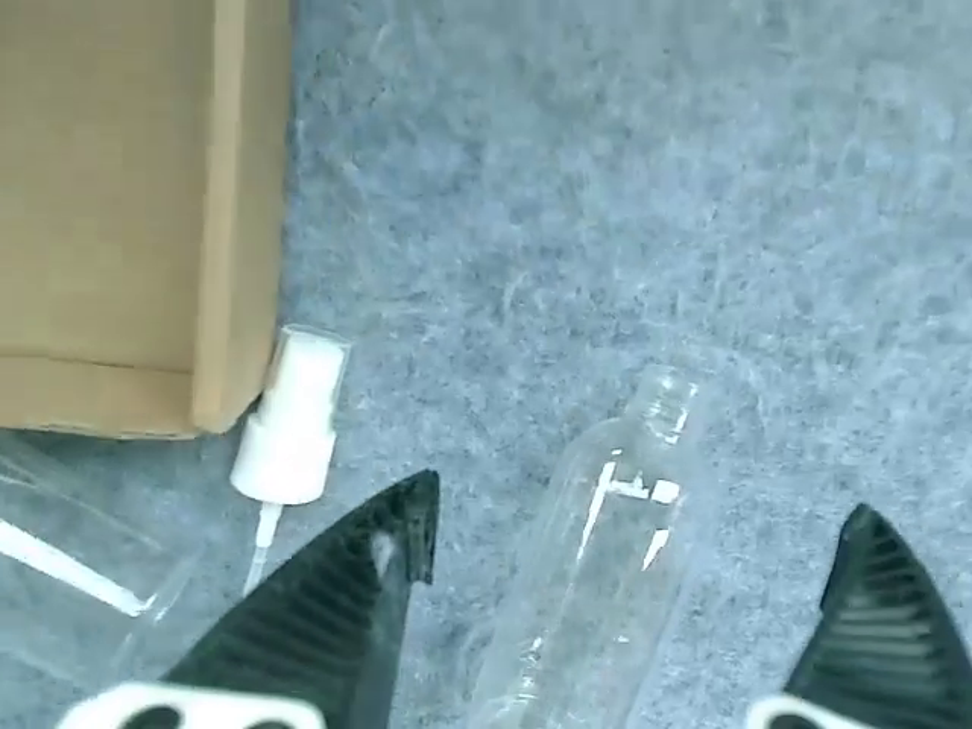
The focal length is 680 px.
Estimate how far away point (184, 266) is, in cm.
17.1
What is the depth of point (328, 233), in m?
0.172
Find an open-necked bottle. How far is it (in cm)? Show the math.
Position in the image: (608, 561)
Edges: (522, 532), (680, 587)
Size in the image = √((680 − 522)² + (587 − 532)²) = 167 px
True size ≈ 4.8 cm
Depth = focal length × true size / size in the image = 680 × 4.8 / 167 = 19.5 cm
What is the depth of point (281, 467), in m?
0.164
